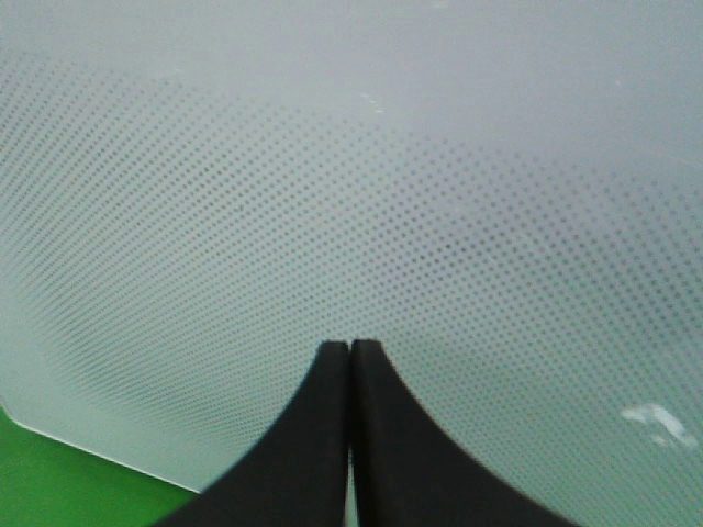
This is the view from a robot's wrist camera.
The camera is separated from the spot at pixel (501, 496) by 6 centimetres.
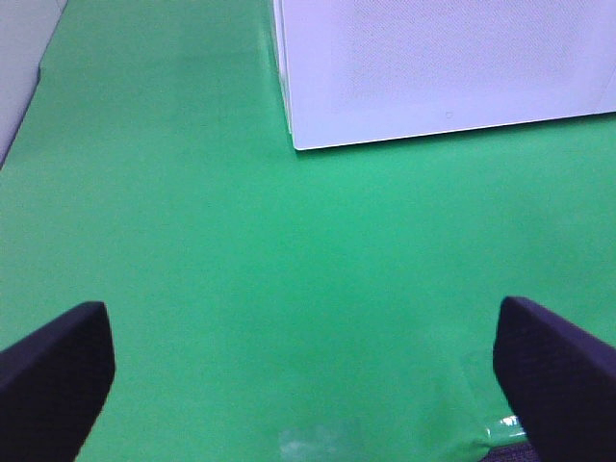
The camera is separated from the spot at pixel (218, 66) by 67 centimetres.
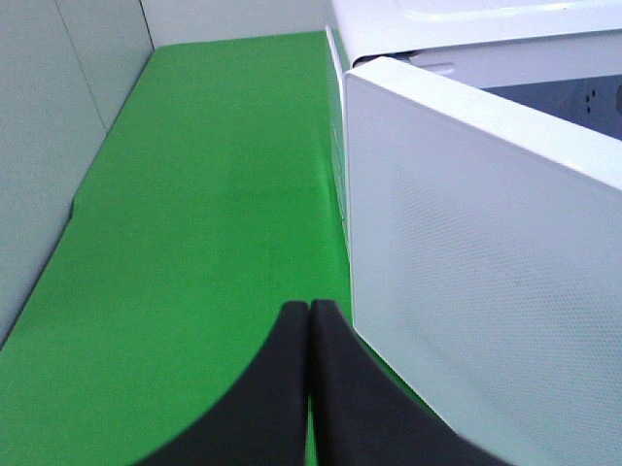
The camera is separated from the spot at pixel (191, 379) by 41 centimetres.
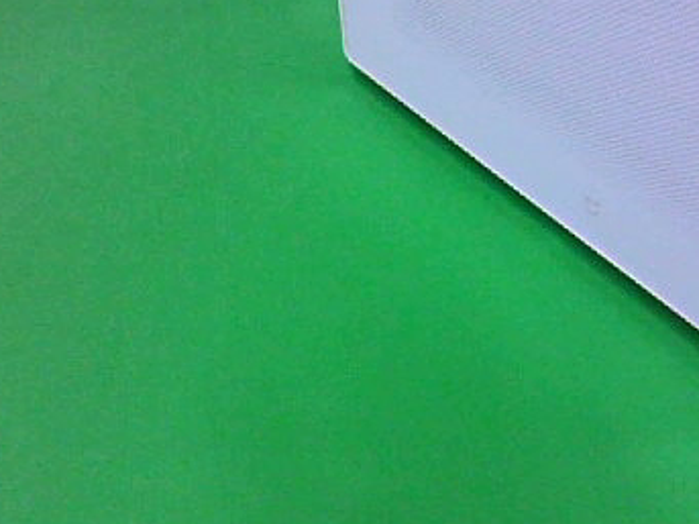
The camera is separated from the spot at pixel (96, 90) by 54 centimetres.
